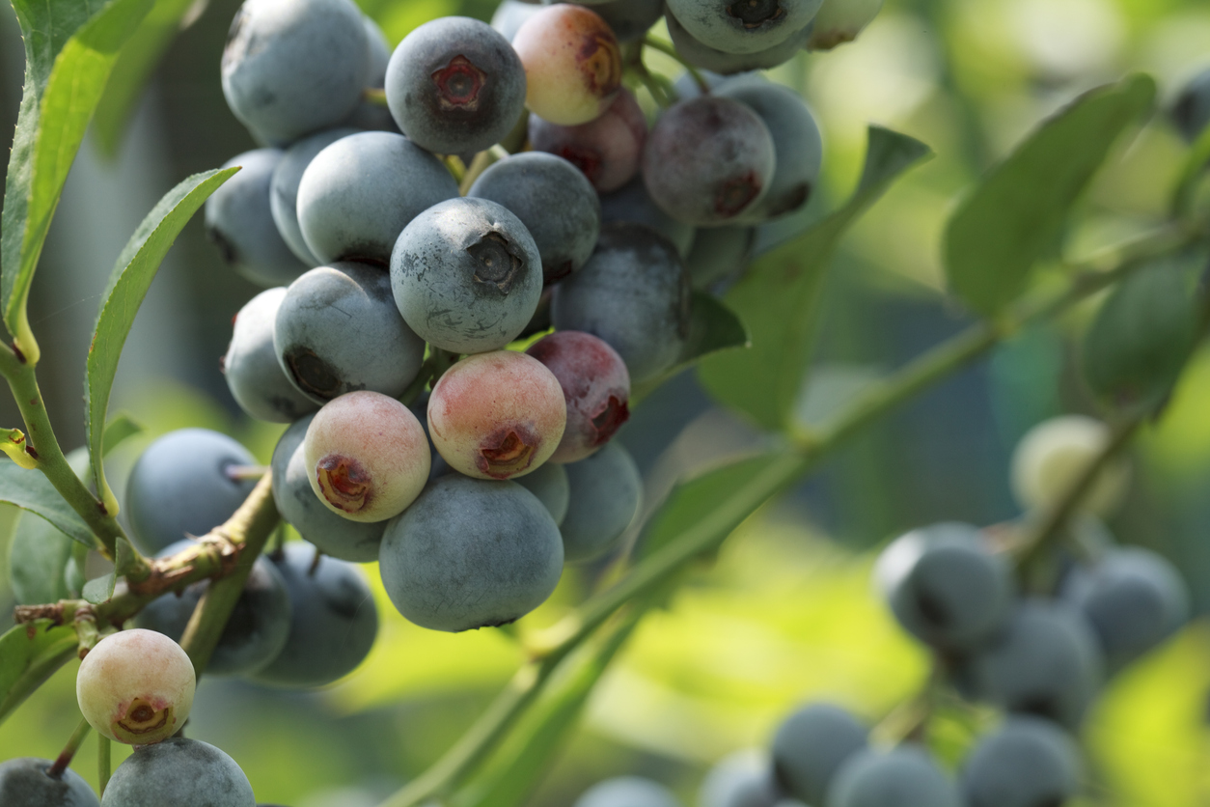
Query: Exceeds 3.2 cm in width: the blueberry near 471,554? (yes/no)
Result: no
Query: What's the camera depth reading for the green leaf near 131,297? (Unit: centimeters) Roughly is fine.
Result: 16 cm
